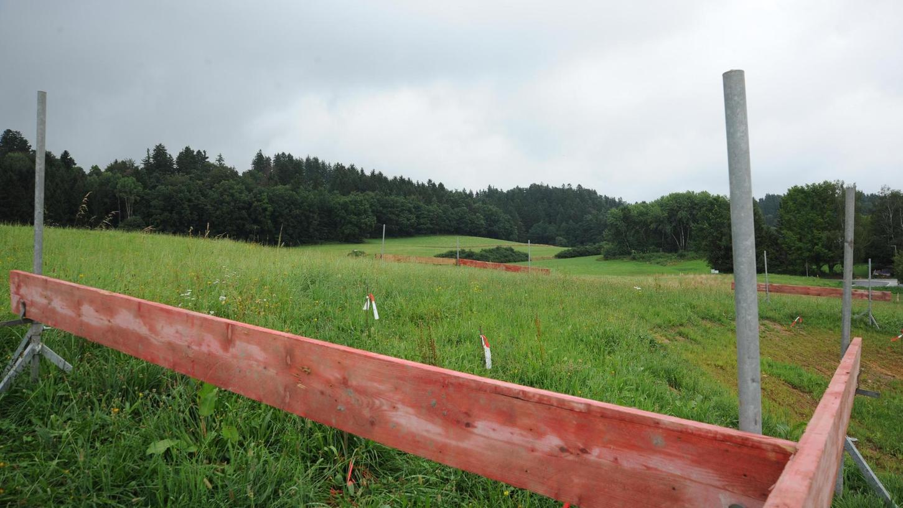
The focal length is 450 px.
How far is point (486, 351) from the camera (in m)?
4.21
